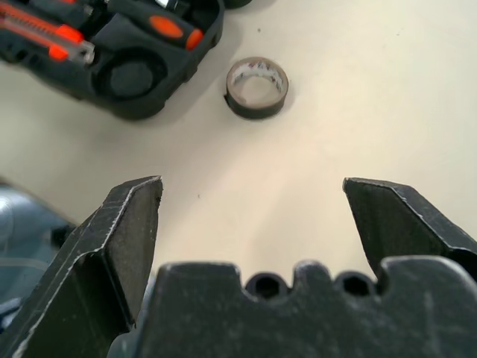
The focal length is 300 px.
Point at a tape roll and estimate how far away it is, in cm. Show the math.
Location: (256, 87)
Edge pixels: (226, 88), (288, 88)
Size in pixels = 288 - 226 = 62 px
True size ≈ 5.0 cm
Distance from the camera = focal length · true size / size in pixels = 300 · 5.0 / 62 = 24.2 cm
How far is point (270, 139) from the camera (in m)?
0.235
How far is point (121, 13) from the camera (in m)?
0.247
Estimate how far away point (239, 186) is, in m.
0.221
